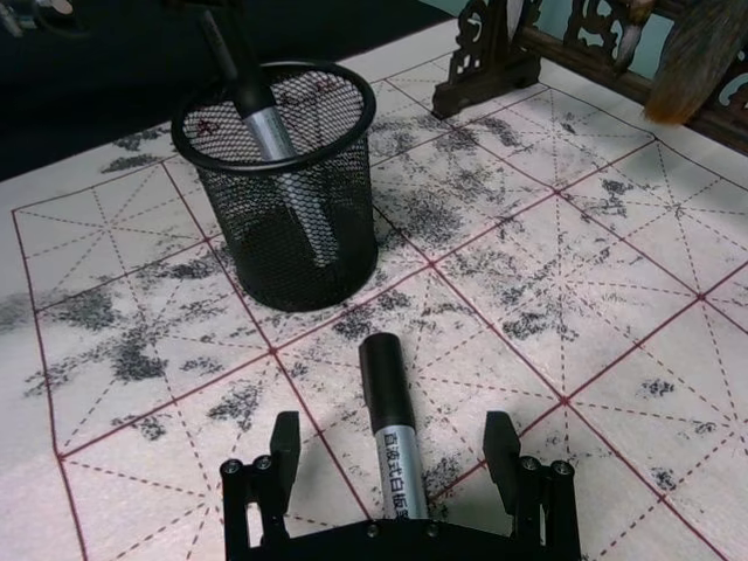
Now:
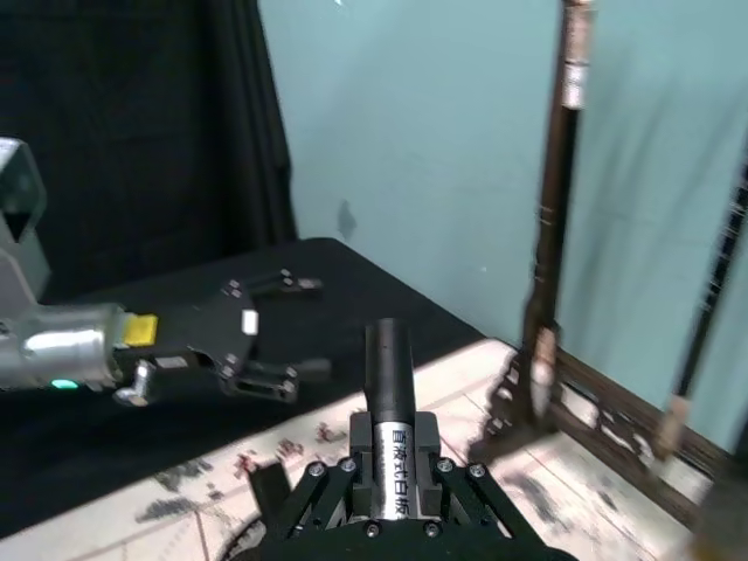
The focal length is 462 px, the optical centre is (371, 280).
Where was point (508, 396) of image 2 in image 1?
[479, 21]
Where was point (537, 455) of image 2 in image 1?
[504, 104]
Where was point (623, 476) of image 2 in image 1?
[589, 79]
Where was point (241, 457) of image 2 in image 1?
[200, 122]
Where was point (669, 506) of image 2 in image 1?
[630, 89]
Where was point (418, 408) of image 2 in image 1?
[384, 75]
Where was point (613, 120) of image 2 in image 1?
out of view
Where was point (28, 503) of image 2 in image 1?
out of view
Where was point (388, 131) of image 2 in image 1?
out of view
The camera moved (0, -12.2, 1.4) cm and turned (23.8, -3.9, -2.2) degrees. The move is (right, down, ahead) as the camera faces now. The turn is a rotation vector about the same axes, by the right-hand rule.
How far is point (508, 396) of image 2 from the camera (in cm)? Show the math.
Match in image 1: (479, 21)
Lens distortion: small
Without the rotation = (479, 21) rotated by (-23.8, 3.9, 2.2) degrees = (503, 238)
Shift in y = 238 - 396 = -158 px
Pixels from centre = 238 - 280 = -42 px
Depth = (focal length × move down - pixels from centre × move ahead) / shift = (462 × (-12.2) - (-42) × 1.4) / (-158) = (-5636.4 - (-58.8)) / (-158) = -5577.6 / (-158) = 35.3 cm
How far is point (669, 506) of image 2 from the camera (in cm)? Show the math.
Match in image 1: (630, 89)
Lens distortion: small
Without the rotation = (630, 89) rotated by (-23.8, 3.9, 2.2) degrees = (655, 298)
Shift in y = 298 - 506 = -208 px
Pixels from centre = 298 - 280 = 18 px
Depth = (focal length × move down - pixels from centre × move ahead) / shift = (462 × (-12.2) - 18 × 1.4) / (-208) = (-5636.4 - 25.2) / (-208) = -5661.6 / (-208) = 27.2 cm
